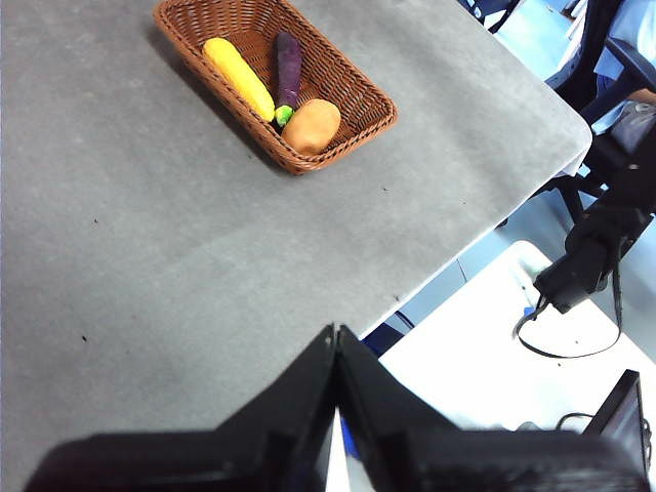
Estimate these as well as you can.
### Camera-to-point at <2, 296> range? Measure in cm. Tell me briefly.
40.2 cm or so.

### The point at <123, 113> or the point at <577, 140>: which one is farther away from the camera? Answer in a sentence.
The point at <577, 140> is the farther one.

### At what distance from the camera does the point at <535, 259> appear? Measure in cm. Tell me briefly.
Roughly 65.5 cm from the viewpoint.

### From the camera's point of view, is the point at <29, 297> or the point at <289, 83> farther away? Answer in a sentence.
The point at <289, 83> is further away.

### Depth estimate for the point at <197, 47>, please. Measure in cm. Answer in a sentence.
I'd say 63.0 cm.

